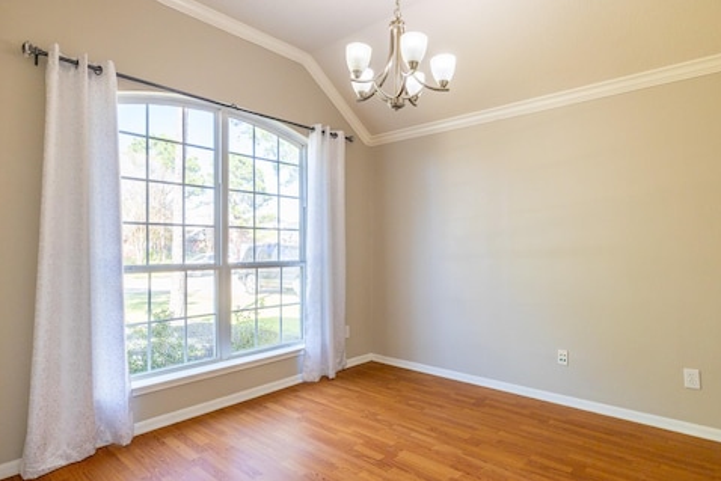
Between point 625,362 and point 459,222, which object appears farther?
point 459,222

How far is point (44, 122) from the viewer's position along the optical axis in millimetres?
2424

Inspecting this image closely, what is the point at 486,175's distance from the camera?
3.84 m

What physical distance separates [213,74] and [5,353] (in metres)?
2.37

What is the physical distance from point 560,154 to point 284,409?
3.11m

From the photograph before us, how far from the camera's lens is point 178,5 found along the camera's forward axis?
10.1 ft

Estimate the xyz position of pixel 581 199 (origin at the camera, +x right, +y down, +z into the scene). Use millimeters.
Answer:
(1807, -327, 3305)

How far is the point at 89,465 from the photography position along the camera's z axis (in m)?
2.37

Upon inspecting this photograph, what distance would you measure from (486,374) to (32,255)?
3637 millimetres

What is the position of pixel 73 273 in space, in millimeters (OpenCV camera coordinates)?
(-1748, 206, 2451)

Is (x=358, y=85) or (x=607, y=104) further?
(x=607, y=104)

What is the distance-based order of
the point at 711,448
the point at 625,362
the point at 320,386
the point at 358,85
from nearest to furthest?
the point at 358,85
the point at 711,448
the point at 625,362
the point at 320,386

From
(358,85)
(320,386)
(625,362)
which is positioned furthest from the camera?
(320,386)

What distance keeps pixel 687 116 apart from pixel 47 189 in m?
4.21

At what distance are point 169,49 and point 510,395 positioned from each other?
3.97 metres

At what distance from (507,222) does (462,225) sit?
0.45 meters

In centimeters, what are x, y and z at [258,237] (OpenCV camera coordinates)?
(-93, -2, 368)

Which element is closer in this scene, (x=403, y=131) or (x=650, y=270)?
(x=650, y=270)

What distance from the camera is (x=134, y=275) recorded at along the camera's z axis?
114 inches

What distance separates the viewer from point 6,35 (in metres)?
2.34

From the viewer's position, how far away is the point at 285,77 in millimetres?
3821

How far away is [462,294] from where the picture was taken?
398 centimetres

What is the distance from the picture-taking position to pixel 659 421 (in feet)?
9.52
